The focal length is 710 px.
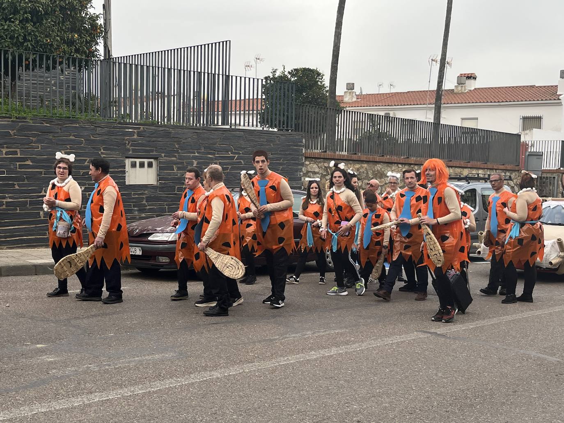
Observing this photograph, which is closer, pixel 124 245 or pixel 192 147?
pixel 124 245

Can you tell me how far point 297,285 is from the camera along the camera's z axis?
10.6 m

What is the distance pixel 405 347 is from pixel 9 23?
12.8 meters

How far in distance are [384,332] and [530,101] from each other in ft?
171

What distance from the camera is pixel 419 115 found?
5825cm

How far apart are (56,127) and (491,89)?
5032 centimetres

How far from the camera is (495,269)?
10.1 meters

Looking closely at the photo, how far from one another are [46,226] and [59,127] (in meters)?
2.03

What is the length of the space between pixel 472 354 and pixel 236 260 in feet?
8.85

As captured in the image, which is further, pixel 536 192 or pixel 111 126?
pixel 111 126

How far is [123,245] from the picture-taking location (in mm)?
8516

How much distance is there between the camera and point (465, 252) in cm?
799

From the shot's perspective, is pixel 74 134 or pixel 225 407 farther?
pixel 74 134

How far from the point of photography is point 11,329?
269 inches

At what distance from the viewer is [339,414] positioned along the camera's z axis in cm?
456

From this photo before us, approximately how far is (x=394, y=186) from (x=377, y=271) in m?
2.06

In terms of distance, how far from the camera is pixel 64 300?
860 centimetres

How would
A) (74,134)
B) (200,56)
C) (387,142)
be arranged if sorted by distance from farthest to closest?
1. (387,142)
2. (200,56)
3. (74,134)

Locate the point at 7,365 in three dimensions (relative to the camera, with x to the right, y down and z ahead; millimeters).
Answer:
(-2136, 1200, 5543)

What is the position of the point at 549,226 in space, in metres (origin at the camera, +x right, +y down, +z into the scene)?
(4.76, 0.27, 12.66)

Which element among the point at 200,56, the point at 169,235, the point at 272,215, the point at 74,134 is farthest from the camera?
the point at 200,56

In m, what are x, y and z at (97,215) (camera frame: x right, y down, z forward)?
(-2.16, 0.05, 8.38)

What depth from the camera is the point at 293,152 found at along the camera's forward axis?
19078 mm
